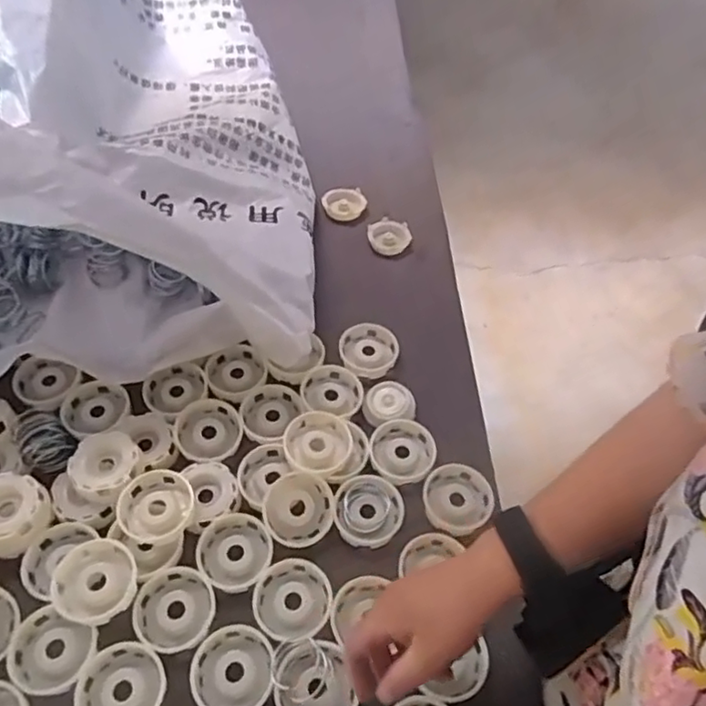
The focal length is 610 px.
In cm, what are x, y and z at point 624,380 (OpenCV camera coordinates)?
(68.8, 6.9, 154.4)

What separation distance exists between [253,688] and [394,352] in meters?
0.36

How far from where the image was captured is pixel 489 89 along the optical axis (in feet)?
7.61

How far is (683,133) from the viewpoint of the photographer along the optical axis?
217.5cm

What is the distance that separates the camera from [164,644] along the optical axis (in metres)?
0.51

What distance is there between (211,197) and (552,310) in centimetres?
122.7

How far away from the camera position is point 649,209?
195.8 centimetres

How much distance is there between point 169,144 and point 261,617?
51.0 centimetres

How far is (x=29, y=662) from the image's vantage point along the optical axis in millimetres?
494

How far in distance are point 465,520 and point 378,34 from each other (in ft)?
5.16

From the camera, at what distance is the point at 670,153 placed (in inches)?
84.15

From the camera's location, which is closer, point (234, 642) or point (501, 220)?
point (234, 642)

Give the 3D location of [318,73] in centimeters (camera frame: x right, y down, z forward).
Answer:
(-9.7, -78.1, 168.6)

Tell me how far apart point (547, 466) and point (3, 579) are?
3.793 feet

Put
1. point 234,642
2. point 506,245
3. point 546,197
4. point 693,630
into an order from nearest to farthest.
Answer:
point 693,630
point 234,642
point 506,245
point 546,197

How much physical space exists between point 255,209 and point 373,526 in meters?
0.38

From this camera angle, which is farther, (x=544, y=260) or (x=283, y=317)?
(x=544, y=260)

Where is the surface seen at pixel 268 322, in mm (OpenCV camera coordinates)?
(-82, -29, 587)

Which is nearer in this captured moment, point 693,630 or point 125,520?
point 693,630

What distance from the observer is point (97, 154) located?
0.67 meters

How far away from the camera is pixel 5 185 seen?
488mm

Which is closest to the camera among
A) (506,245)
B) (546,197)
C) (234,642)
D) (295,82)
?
(234,642)

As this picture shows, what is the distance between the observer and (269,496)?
561 millimetres
